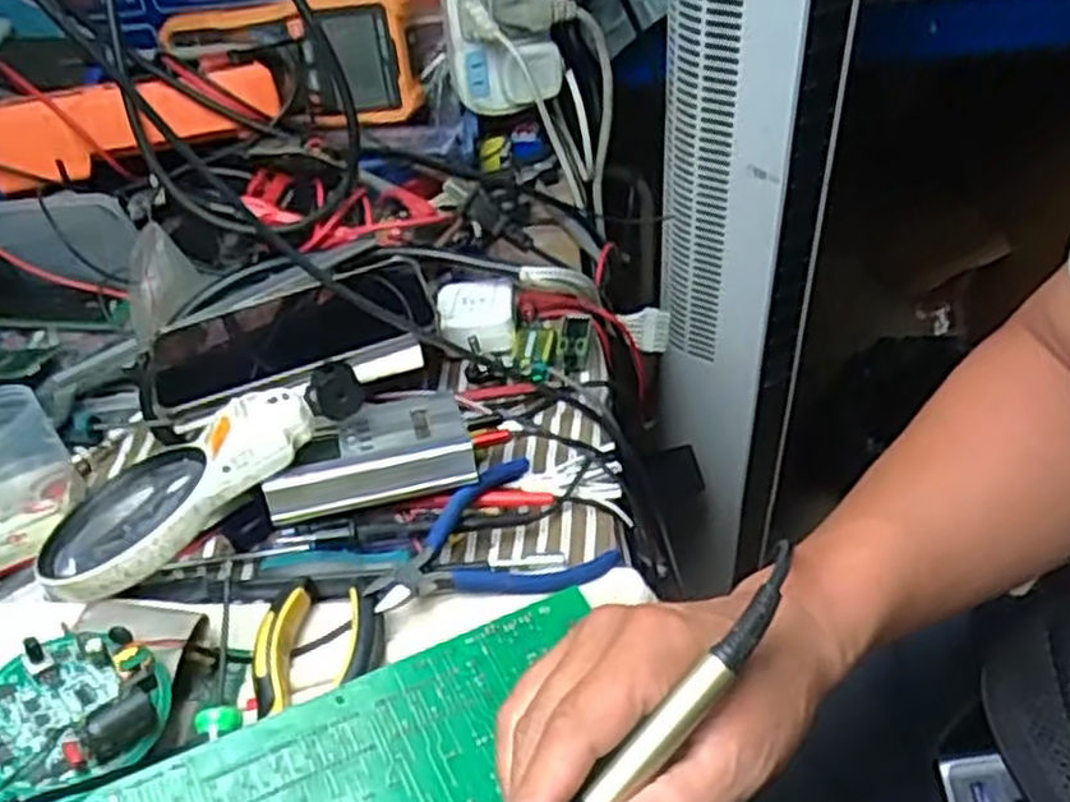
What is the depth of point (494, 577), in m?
0.431
